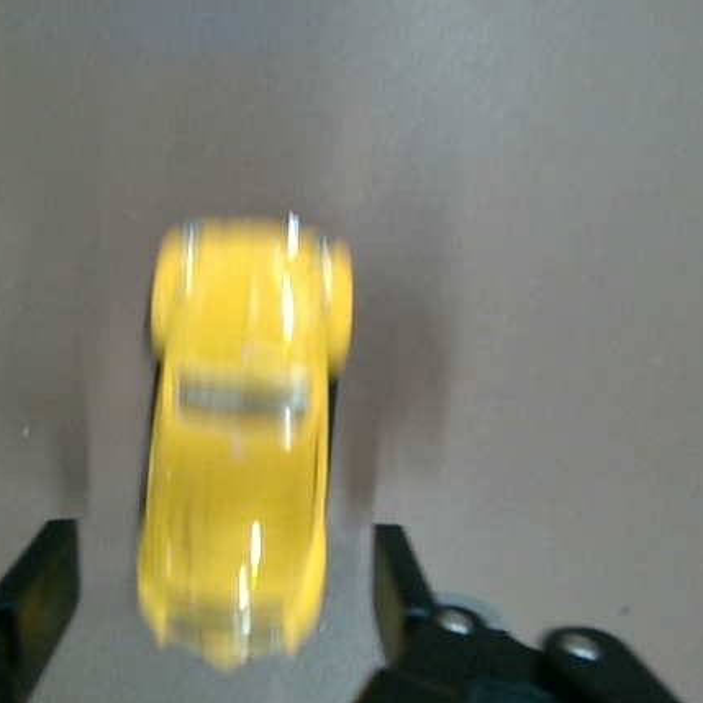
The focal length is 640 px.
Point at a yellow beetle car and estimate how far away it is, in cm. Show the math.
Position in the image: (251, 297)
Endpoints: (152, 437), (327, 445)
Apparent span = sqrt((327 - 152)^2 + (445 - 437)^2) = 175 px
True span: about 3.7 cm
Depth = focal length * true span / apparent span = 640 * 3.7 / 175 = 13.5 cm
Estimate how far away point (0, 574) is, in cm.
16.8
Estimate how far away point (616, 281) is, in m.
0.162
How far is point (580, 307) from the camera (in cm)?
16.3
